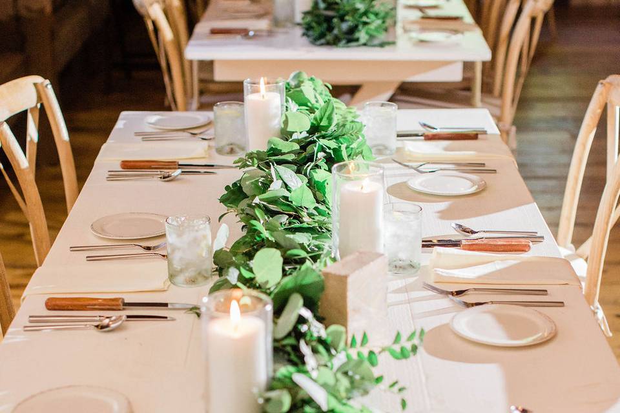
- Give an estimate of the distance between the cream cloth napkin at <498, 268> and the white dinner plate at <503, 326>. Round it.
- 21 cm
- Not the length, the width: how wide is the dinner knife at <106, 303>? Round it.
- 2 cm
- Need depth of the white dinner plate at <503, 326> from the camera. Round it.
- 195 cm
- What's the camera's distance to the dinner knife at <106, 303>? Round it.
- 202 cm
